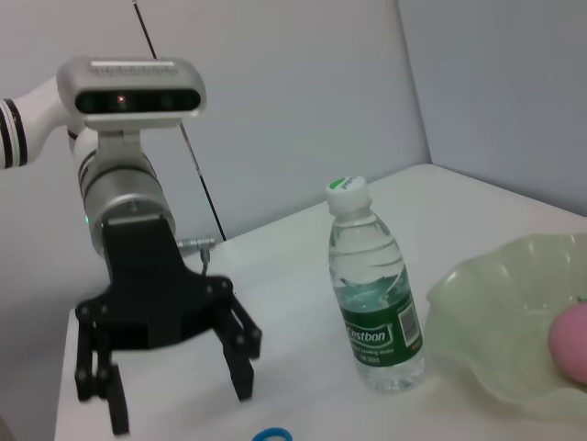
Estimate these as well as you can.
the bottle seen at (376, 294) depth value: 42.0 cm
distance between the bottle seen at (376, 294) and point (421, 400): 9.6 cm
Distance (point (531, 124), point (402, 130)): 26.0 cm
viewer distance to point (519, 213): 67.1 cm
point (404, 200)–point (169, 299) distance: 51.8 cm
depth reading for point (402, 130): 89.5 cm
